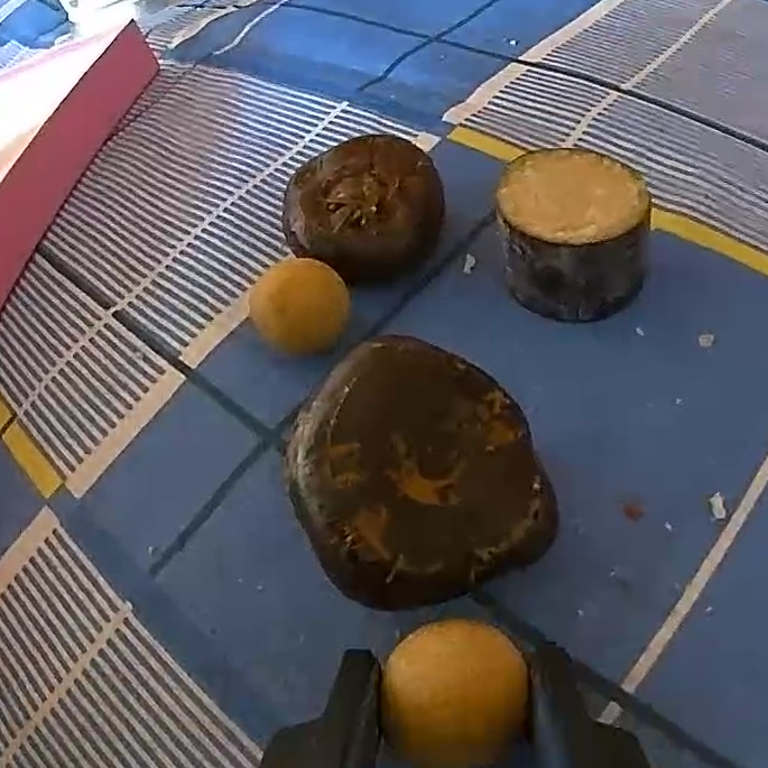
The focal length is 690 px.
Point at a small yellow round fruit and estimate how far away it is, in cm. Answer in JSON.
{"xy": [456, 677], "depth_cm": 10.6}
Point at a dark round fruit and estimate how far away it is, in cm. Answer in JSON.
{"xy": [363, 207], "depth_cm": 15.5}
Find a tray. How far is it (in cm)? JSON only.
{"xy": [20, 121], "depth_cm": 26.3}
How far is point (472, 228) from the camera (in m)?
0.174
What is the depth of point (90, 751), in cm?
12.7
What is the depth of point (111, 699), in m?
0.132
